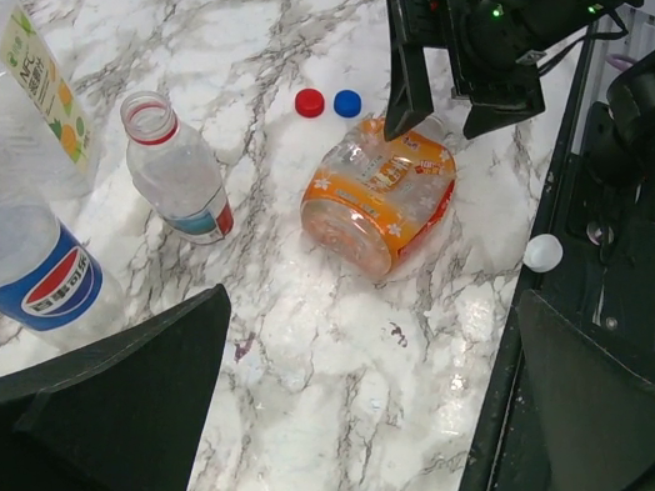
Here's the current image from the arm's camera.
Along the approach direction, how far must the gripper still advance to reach the tall bottle at (173, 165)? [mm]

168 millimeters.

how much distance between gripper fingers and the red cap at (309, 103)
[mm]

421 millimeters.

Tell me which way, left or right, the TCP should go for the tall bottle at (173, 165).

Left.

Should the end effector go left or right so it's aligned with the blue cap at (348, 101)?

Left.

What forward distance along the tool axis separates the fingertips from the blue cap at (348, 101)? [mm]

378 millimeters.

